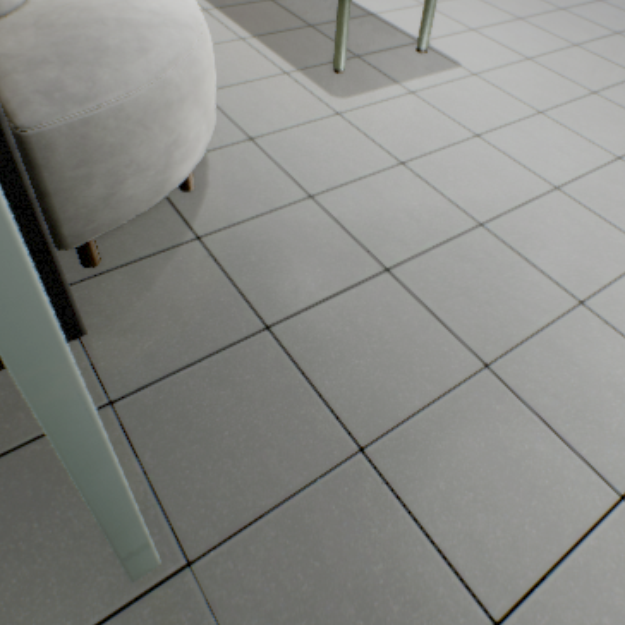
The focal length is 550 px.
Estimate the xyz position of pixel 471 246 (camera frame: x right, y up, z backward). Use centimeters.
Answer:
(62, 26, -209)

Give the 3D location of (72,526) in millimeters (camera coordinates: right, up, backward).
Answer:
(-556, -494, -1391)

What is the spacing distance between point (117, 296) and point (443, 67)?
2368 mm

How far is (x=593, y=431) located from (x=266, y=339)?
101 centimetres

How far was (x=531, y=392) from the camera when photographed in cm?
167

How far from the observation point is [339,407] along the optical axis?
1.62 metres

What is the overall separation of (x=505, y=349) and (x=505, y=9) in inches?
129

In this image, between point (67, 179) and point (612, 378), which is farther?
point (612, 378)

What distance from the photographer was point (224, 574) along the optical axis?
133 cm

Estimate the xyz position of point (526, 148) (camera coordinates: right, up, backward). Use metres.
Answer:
(1.06, 0.81, -2.58)

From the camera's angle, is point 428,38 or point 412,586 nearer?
point 412,586

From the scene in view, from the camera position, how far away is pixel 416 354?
1.75 metres

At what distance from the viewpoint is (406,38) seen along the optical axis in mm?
3369

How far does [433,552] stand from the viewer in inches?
53.9

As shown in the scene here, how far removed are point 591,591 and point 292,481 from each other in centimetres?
76

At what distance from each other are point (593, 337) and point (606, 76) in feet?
7.35

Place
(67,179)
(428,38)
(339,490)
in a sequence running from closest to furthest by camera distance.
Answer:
1. (339,490)
2. (67,179)
3. (428,38)

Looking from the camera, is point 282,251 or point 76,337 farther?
point 282,251

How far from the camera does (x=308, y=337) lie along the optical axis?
5.82ft

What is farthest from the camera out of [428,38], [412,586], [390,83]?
[428,38]

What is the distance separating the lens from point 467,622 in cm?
128

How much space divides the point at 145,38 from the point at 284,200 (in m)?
0.77

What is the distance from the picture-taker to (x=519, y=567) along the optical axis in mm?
1352
